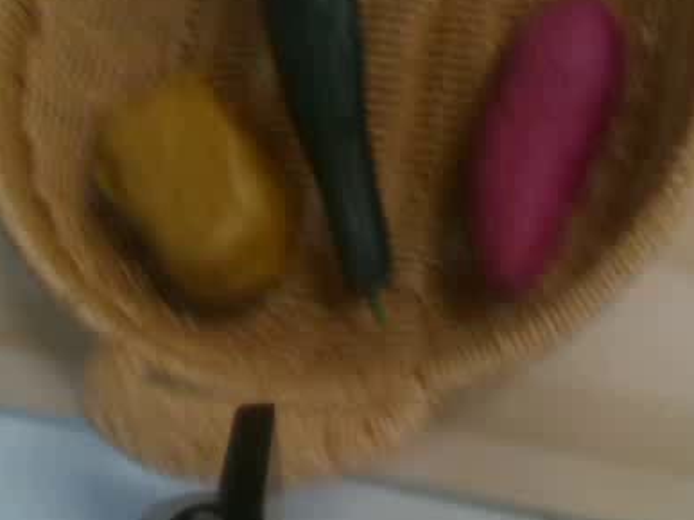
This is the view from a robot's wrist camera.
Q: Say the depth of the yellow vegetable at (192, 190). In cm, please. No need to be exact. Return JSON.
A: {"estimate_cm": 37}
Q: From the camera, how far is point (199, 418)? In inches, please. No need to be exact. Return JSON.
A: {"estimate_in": 14}
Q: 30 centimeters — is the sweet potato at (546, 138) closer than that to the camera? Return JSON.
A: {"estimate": false}
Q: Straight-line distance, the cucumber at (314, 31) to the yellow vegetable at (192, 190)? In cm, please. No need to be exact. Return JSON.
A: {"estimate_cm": 7}
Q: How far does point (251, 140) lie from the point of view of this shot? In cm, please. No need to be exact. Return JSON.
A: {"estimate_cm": 39}
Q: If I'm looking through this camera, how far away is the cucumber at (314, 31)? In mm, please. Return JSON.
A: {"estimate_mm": 360}
